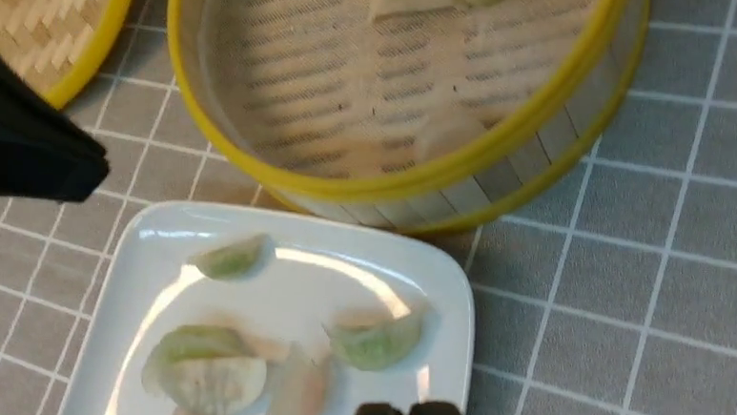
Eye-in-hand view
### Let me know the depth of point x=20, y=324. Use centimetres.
Approx. 58.5 cm

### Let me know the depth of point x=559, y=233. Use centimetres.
Approx. 44.8 cm

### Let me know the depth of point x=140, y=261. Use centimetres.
Approx. 53.6 cm

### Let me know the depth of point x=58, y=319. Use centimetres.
Approx. 57.4 cm

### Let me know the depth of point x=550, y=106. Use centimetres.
Approx. 40.2 cm

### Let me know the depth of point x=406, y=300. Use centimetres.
Approx. 45.8 cm

